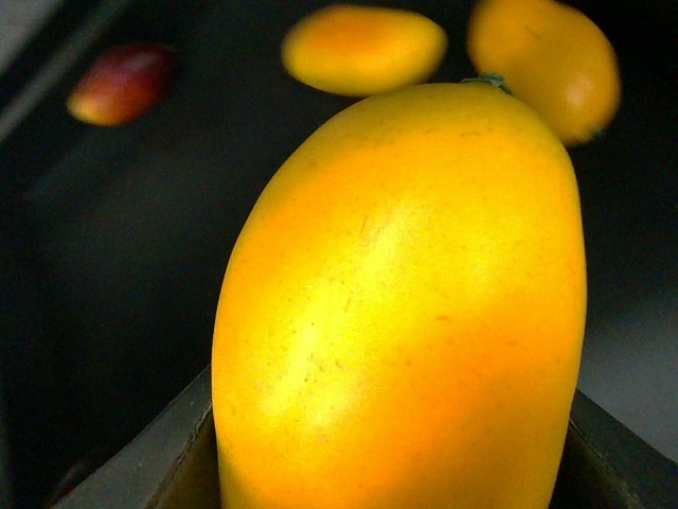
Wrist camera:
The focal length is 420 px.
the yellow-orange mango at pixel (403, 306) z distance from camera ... 58mm
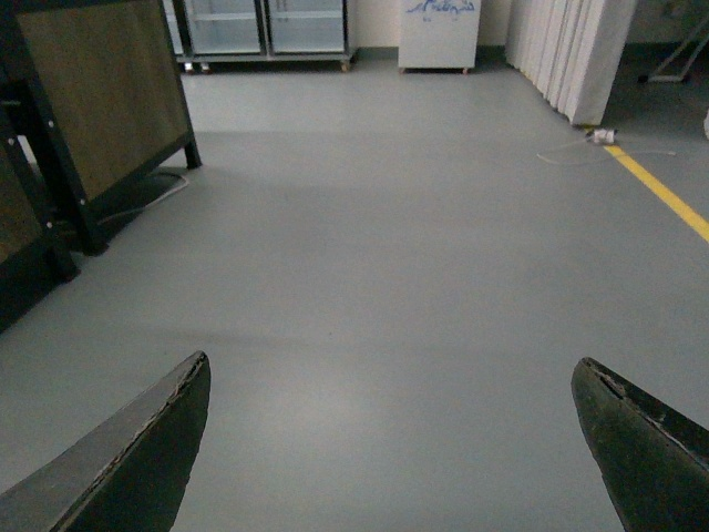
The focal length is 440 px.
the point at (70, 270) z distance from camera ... 1072mm
